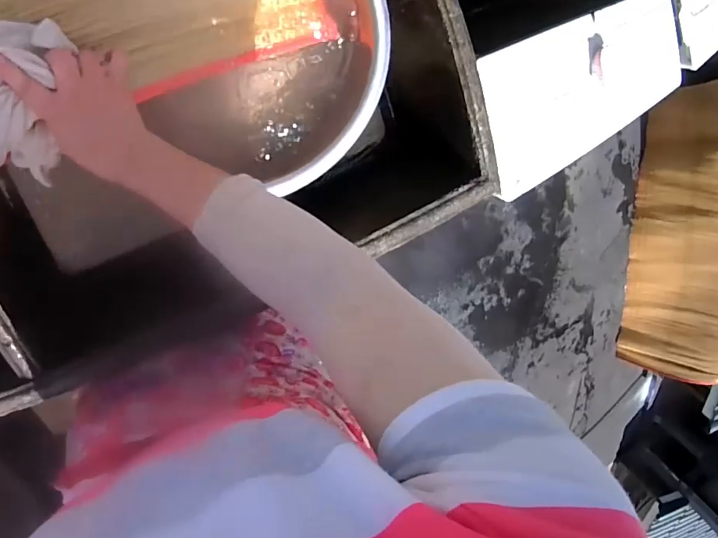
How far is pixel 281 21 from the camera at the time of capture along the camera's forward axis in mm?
494

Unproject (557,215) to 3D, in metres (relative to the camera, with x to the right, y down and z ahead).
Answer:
(0.774, -0.173, 1.727)

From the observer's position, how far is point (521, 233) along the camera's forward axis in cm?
165.1

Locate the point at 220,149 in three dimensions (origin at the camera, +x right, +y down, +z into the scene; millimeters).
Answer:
(-152, -133, 507)

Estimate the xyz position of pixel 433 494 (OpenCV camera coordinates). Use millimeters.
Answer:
(39, 98, 194)

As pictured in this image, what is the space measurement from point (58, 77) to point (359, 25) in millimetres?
360

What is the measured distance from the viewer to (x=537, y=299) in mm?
1862

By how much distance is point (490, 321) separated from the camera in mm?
1765

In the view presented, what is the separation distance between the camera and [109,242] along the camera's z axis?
0.552 m

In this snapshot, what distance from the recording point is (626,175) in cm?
189.3

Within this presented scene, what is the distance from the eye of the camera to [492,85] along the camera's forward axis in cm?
70.9

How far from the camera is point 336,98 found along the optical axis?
0.556m

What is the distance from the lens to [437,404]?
23.9 centimetres
